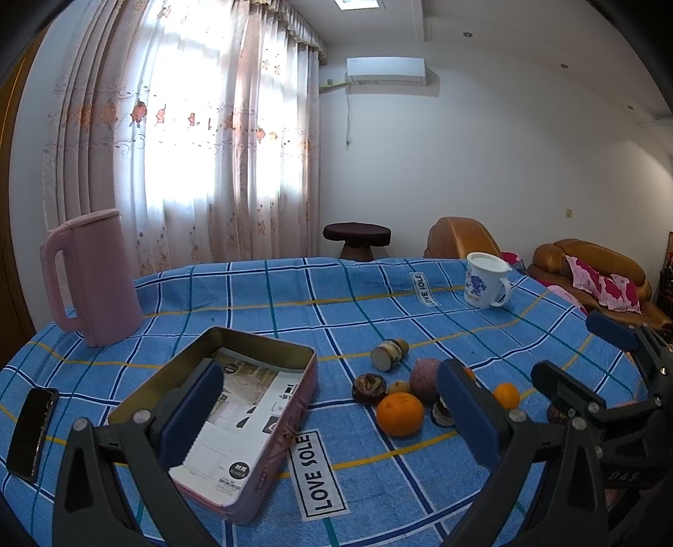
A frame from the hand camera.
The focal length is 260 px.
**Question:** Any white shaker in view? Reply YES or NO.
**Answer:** NO

**Question:** Check which of point column 414, row 123 and point column 444, row 267 is farther from the camera.
**Answer:** Point column 414, row 123

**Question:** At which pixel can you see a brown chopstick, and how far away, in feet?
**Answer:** No brown chopstick in this image

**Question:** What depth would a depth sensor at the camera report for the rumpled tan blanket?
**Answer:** Not in the image

